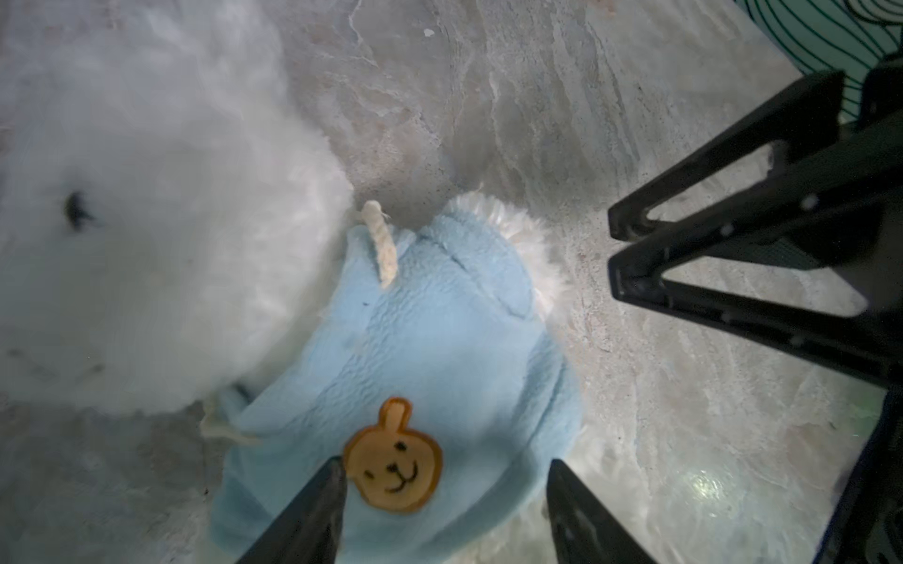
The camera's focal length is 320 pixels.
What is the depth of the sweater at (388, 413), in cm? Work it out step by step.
Real size ≈ 8.7 cm
Edge pixels: (304, 347), (514, 512)
Apparent size = √((514 - 304)² + (512 - 347)²) = 267 px
Distance from the camera = focal length · real size / apparent size = 320 · 8.7 / 267 = 10.4 cm
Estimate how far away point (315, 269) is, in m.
0.107
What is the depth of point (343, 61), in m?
0.234
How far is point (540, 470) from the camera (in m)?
0.110
